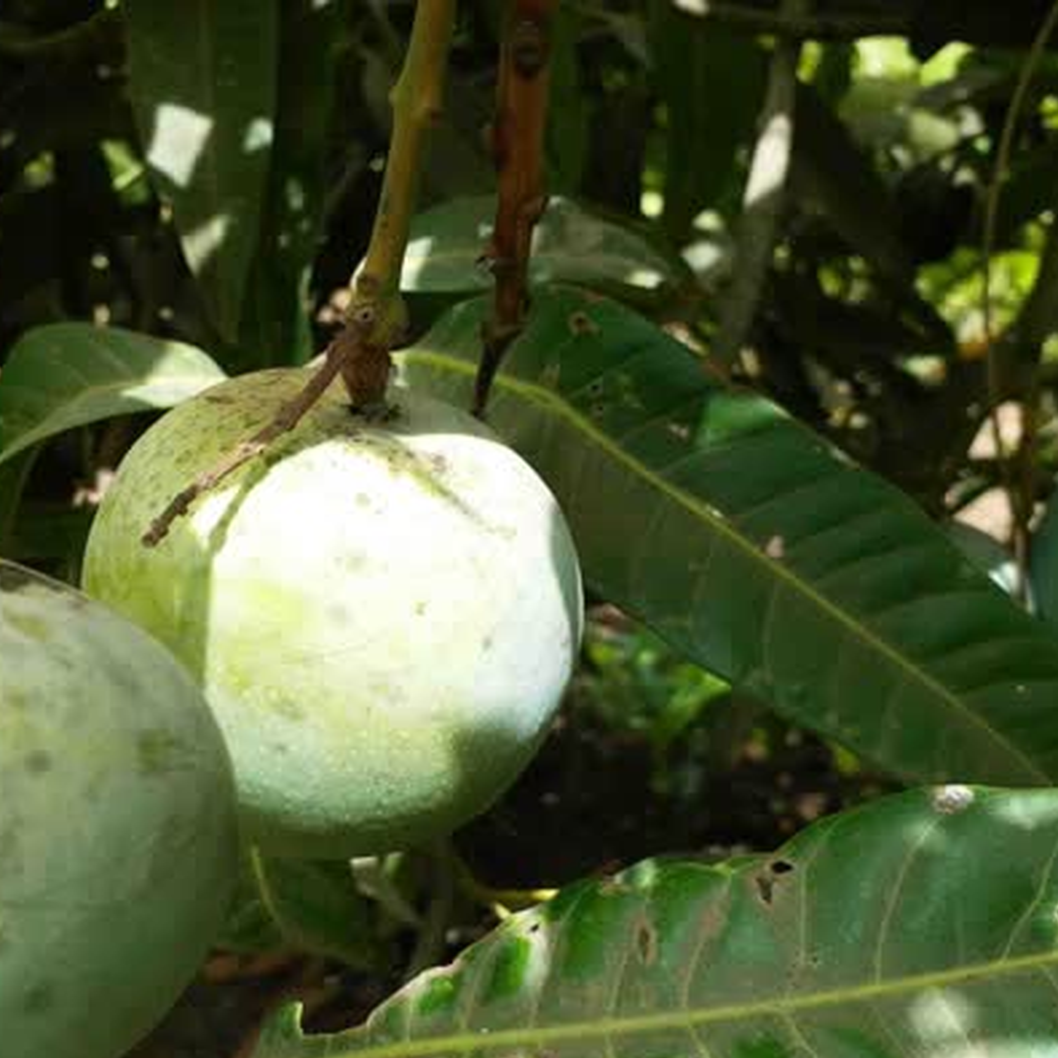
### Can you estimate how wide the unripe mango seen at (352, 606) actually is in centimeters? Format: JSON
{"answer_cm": 8.6}

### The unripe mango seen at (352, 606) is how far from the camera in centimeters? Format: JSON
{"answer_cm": 46.0}

